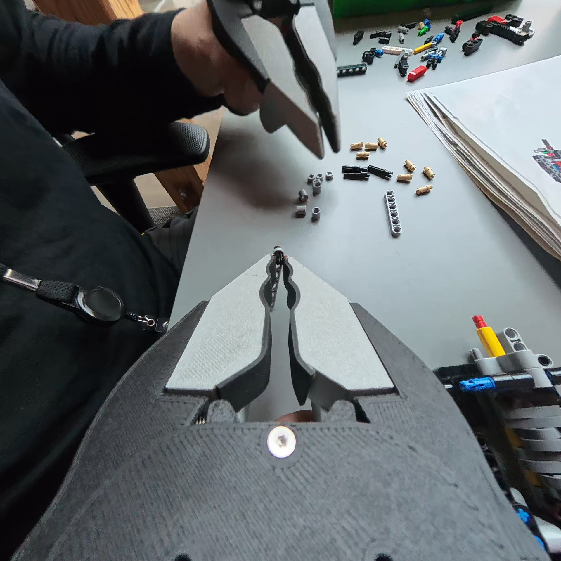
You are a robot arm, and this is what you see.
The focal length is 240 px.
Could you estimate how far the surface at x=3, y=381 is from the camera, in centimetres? Around 14.7 centimetres.
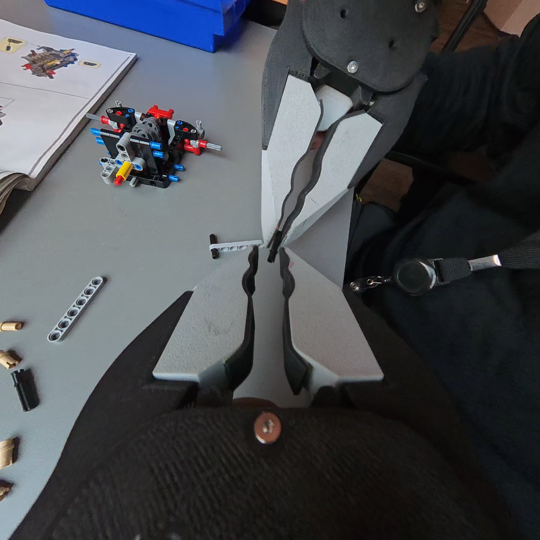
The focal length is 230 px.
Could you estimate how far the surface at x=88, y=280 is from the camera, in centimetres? Around 16.5 centimetres.
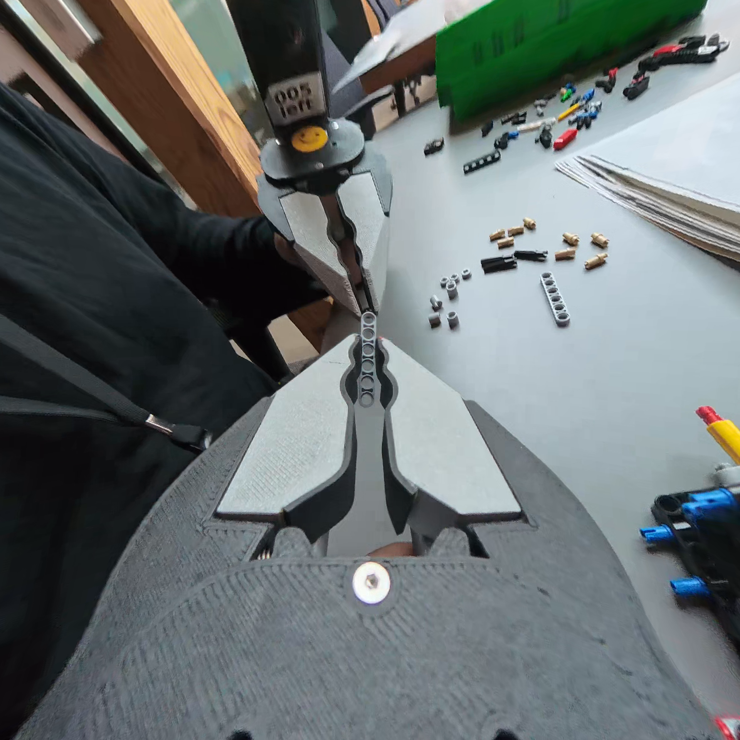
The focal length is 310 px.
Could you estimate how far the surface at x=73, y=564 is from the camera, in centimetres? Around 17.1 centimetres.
